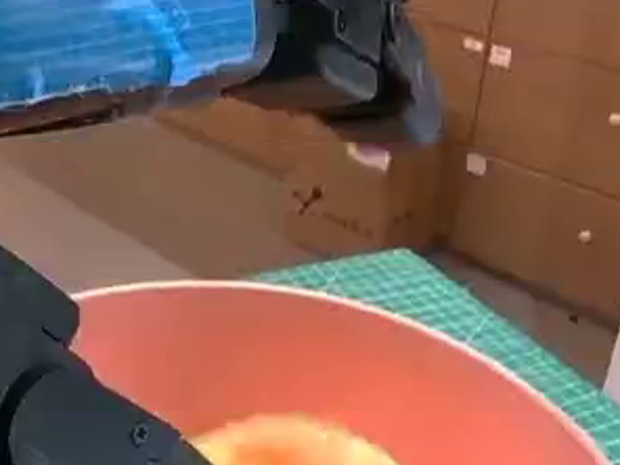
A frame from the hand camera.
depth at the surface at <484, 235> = 2.10 m.
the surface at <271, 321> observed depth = 0.26 m.
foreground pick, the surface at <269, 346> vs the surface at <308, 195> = The surface at <269, 346>.
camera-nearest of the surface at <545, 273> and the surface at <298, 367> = The surface at <298, 367>.
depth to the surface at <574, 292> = 1.95 m.
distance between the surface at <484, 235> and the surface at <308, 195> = 0.46 m.
